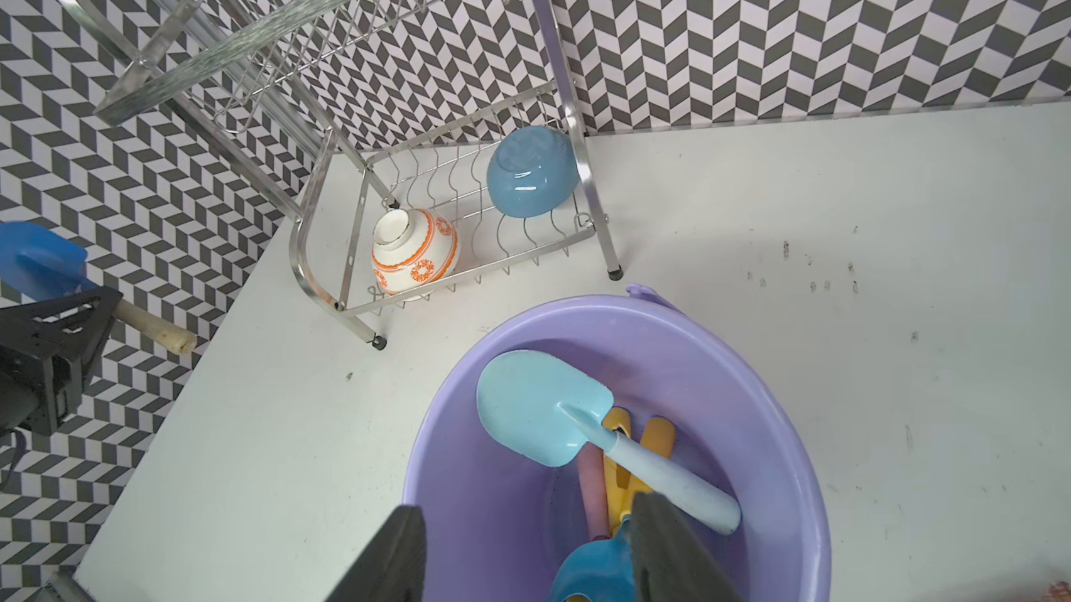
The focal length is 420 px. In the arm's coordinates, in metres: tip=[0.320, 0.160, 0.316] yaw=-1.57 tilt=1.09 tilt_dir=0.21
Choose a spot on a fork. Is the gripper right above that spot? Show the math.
Fork: at (589, 574)
Where the gripper would land: (646, 561)
Error right in the image: about -0.024 m
Error up in the image: about -0.008 m
Image right, in the arm's axes = (cos(yaw), sin(yaw)) = (cos(-1.57), sin(-1.57)) = (0.001, -1.000)
Image up, in the arm's axes = (-sin(yaw), cos(yaw)) = (1.000, 0.001)
Move = error right * image right + error up * image up = -0.024 * (0.001, -1.000) + (-0.008) * (1.000, 0.001) = (-0.008, 0.024) m
Goal = tip + move = (0.320, 0.160) + (-0.008, 0.024) = (0.312, 0.184) m
Length of the move = sqrt((-0.008)^2 + 0.024^2) = 0.025 m
Lined up (within 0.02 m)? 0.025 >= 0.02, so no
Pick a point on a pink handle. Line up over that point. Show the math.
Pink handle: at (589, 488)
Where the gripper would land: (646, 561)
Error right in the image: about -0.030 m
Error up in the image: about 0.044 m
Image right, in the arm's axes = (cos(yaw), sin(yaw)) = (cos(-1.57), sin(-1.57)) = (0.001, -1.000)
Image up, in the arm's axes = (-sin(yaw), cos(yaw)) = (1.000, 0.001)
Move = error right * image right + error up * image up = -0.030 * (0.001, -1.000) + 0.044 * (1.000, 0.001) = (0.044, 0.030) m
Goal = tip + move = (0.320, 0.160) + (0.044, 0.030) = (0.364, 0.190) m
Length of the move = sqrt(0.044^2 + 0.030^2) = 0.053 m
Already lined up (within 0.02 m)? 0.053 >= 0.02, so no
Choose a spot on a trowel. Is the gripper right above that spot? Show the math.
Trowel: at (543, 410)
Where the gripper would land: (646, 561)
Error right in the image: about -0.042 m
Error up in the image: about 0.080 m
Image right, in the arm's axes = (cos(yaw), sin(yaw)) = (cos(-1.57), sin(-1.57)) = (0.001, -1.000)
Image up, in the arm's axes = (-sin(yaw), cos(yaw)) = (1.000, 0.001)
Move = error right * image right + error up * image up = -0.042 * (0.001, -1.000) + 0.080 * (1.000, 0.001) = (0.080, 0.042) m
Goal = tip + move = (0.320, 0.160) + (0.080, 0.042) = (0.400, 0.202) m
Length of the move = sqrt(0.080^2 + 0.042^2) = 0.090 m
Lined up (within 0.02 m)? 0.090 >= 0.02, so no
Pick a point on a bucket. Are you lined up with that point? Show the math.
Bucket: at (445, 488)
Where the gripper would land: (646, 561)
Error right in the image: about -0.098 m
Error up in the image: about 0.032 m
Image right, in the arm's axes = (cos(yaw), sin(yaw)) = (cos(-1.57), sin(-1.57)) = (0.001, -1.000)
Image up, in the arm's axes = (-sin(yaw), cos(yaw)) = (1.000, 0.001)
Move = error right * image right + error up * image up = -0.098 * (0.001, -1.000) + 0.032 * (1.000, 0.001) = (0.032, 0.098) m
Goal = tip + move = (0.320, 0.160) + (0.032, 0.098) = (0.352, 0.258) m
Length of the move = sqrt(0.032^2 + 0.098^2) = 0.103 m
Lined up (within 0.02 m)? 0.103 >= 0.02, so no
